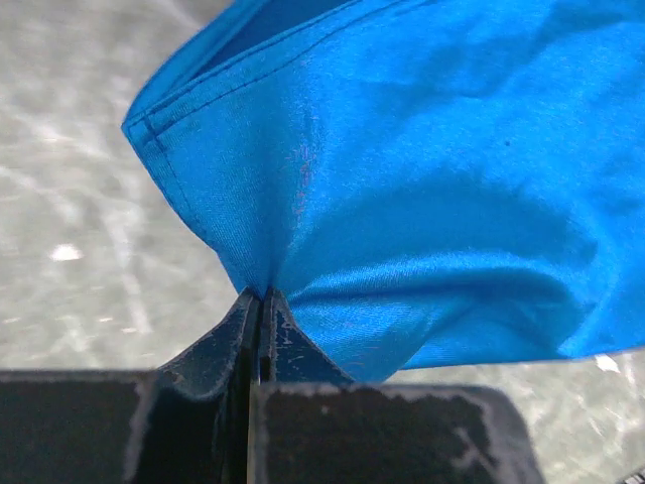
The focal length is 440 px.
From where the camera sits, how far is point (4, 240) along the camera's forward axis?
239 millimetres

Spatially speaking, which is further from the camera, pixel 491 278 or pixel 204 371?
pixel 491 278

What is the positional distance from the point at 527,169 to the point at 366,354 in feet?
0.430

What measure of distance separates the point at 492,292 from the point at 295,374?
19.6 centimetres

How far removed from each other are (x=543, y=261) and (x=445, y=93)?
107 millimetres

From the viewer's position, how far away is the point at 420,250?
22.6 cm

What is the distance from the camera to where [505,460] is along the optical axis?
0.032 metres

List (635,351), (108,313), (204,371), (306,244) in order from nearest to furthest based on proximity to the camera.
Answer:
(204,371) → (306,244) → (108,313) → (635,351)

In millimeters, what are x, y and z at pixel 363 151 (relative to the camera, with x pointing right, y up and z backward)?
(19, 43, -211)

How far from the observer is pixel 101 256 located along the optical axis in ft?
0.819

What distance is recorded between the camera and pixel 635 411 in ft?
1.120

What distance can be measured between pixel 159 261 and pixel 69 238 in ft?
0.178

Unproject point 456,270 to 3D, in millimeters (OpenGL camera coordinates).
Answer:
(68, -15, -232)

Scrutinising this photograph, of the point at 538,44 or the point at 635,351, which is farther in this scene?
the point at 635,351

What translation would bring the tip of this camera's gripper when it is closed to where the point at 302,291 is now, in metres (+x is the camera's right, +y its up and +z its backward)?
(0.010, -0.005, -0.057)

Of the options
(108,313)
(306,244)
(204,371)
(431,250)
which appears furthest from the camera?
(108,313)

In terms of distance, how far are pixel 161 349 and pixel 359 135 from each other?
7.31 inches

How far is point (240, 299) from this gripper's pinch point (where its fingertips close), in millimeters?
22

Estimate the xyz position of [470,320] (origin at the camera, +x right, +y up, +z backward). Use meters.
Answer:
(0.083, -0.044, -0.255)

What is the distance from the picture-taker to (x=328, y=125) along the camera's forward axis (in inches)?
8.01

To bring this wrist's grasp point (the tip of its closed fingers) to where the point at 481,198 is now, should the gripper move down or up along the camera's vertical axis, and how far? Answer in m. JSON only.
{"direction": "up", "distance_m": 0.041}

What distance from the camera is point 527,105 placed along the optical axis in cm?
23.3

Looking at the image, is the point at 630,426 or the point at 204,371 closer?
the point at 204,371

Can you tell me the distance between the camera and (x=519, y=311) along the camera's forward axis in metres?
0.257

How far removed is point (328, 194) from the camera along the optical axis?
0.207 m

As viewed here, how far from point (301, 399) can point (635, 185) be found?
0.948ft

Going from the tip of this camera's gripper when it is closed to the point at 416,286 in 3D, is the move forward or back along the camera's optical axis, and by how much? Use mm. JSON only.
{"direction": "forward", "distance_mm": 81}
